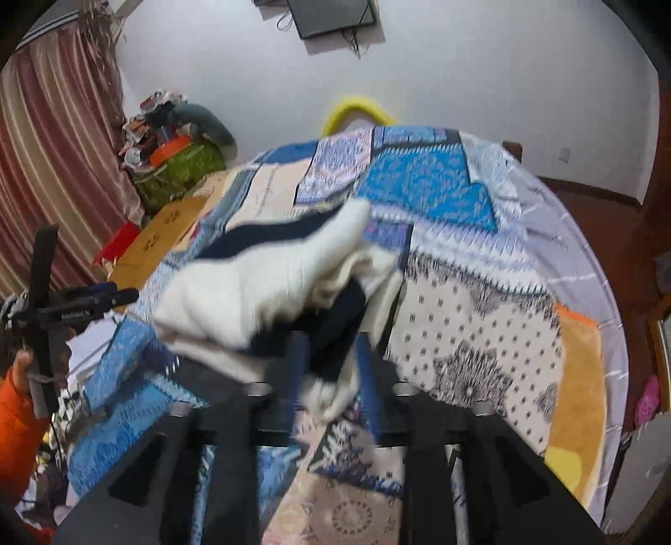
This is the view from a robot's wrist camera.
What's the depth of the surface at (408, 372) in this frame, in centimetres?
23

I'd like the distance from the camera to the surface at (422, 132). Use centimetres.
55

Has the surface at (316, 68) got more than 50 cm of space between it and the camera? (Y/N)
Y

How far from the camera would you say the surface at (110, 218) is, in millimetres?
1277

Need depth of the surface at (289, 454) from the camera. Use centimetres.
16

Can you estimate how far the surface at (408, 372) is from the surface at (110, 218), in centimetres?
195

